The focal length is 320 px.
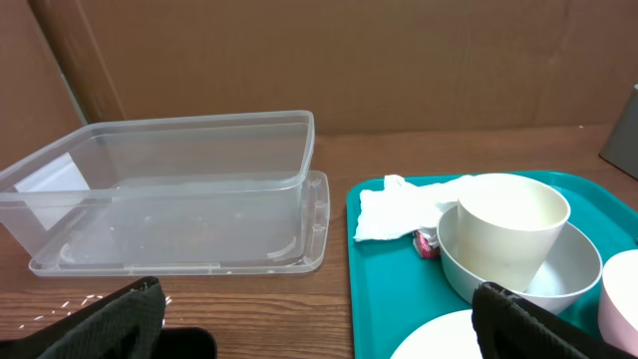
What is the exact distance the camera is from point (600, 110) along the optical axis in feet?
1.85

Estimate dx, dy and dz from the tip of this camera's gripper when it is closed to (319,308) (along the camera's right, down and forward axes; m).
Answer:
(0.000, 0.079, 0.189)

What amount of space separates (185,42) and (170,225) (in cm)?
39.5

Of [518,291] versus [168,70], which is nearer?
[518,291]

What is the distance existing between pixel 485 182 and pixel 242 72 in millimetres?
464

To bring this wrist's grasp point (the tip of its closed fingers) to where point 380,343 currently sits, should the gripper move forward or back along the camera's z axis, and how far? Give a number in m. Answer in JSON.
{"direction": "forward", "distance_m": 0.156}

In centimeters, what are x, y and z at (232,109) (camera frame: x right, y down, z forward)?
(-17.0, -13.8, 62.4)

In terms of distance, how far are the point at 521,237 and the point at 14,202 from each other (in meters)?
0.42

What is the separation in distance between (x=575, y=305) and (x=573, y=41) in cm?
44.9

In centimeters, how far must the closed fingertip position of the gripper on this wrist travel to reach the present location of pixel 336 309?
20.5

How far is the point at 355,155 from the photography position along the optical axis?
53.3 centimetres

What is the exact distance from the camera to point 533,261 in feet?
0.78

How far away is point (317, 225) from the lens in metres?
0.38

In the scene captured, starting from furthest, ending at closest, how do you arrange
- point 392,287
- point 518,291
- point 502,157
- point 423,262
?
point 502,157, point 423,262, point 392,287, point 518,291

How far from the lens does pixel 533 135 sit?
55.1 cm

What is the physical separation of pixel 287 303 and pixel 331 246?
82 millimetres

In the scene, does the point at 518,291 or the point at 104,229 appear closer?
the point at 518,291

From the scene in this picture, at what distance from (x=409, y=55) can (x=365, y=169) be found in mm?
214

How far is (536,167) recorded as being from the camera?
46.0 centimetres

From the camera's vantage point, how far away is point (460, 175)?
41.9 cm

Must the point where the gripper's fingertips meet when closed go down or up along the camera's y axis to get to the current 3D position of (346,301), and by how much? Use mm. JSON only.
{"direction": "down", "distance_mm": 74}

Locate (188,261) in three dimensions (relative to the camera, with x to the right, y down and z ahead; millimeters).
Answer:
(-136, 84, 332)

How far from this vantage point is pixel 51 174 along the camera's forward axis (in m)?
0.37

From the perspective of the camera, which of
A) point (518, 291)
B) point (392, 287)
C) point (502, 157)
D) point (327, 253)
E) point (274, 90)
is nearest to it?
point (518, 291)

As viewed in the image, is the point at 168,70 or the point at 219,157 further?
the point at 168,70

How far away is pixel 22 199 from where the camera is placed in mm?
289

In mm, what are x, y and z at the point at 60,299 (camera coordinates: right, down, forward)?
(-255, 117, 314)
